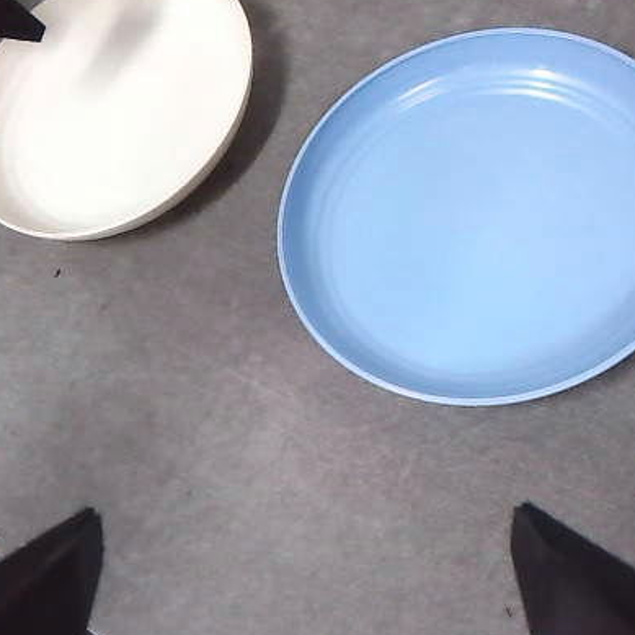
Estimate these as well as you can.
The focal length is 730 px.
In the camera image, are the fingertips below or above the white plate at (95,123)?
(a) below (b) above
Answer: (a)
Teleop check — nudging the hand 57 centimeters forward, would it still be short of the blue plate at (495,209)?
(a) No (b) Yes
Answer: (a)
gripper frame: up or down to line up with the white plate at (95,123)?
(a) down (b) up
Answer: (b)
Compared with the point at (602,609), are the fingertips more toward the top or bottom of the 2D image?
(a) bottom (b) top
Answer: (b)
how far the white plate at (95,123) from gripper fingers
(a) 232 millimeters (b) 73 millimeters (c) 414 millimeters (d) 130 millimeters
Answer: (c)
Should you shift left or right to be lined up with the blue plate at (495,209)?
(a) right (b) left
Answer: (a)
